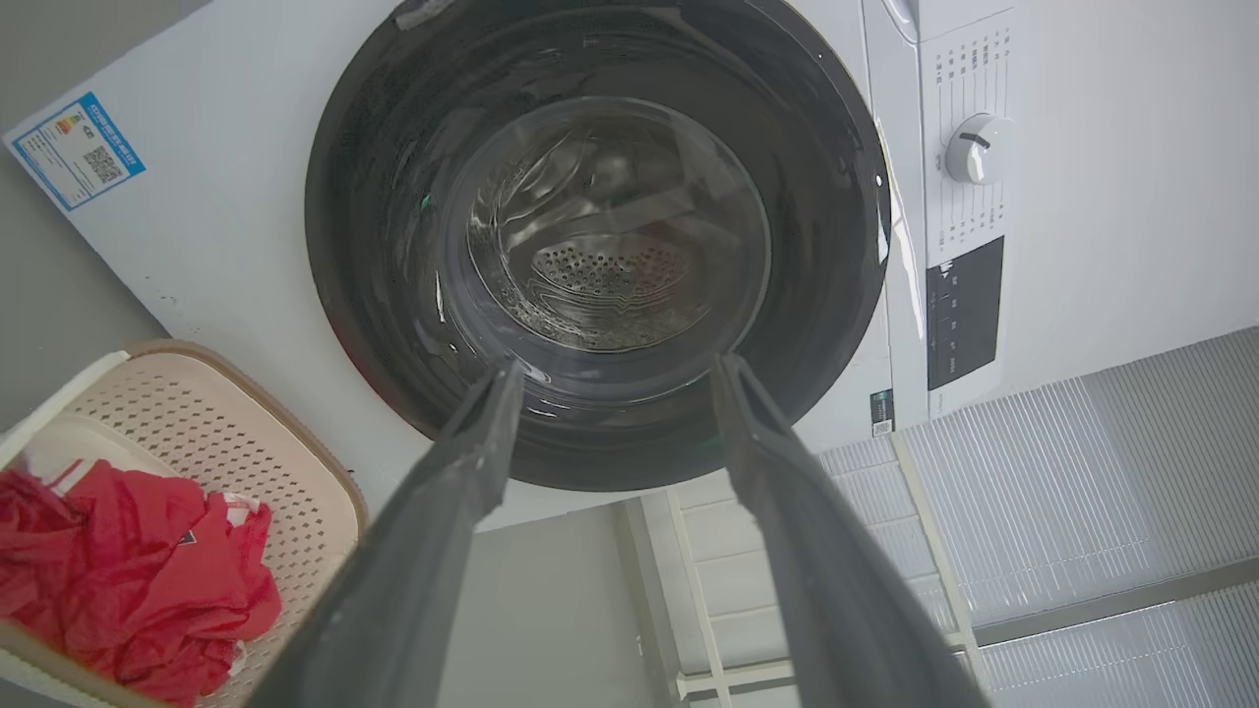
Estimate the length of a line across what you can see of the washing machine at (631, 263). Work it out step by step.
Real size ~ 88.5 cm
Edge pixels: (109, 263), (1005, 263)
Apparent size = 1005 - 109 = 896 px
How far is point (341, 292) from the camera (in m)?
0.429
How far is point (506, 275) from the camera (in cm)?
51.6
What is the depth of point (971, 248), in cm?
45.9
